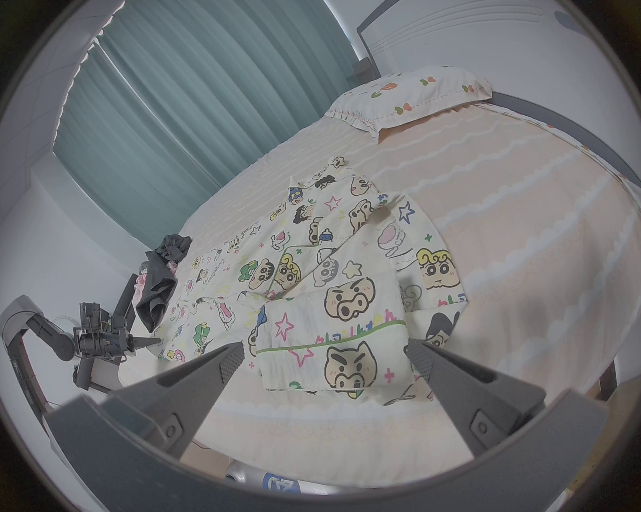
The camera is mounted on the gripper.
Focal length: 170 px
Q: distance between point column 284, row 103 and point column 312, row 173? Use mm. around 1253 mm
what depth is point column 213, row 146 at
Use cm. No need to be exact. around 127 cm
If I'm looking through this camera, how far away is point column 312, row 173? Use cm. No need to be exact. around 44 cm
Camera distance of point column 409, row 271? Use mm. around 162 mm
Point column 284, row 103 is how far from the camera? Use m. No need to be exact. around 1.12 m
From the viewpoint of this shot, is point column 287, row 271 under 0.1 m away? no
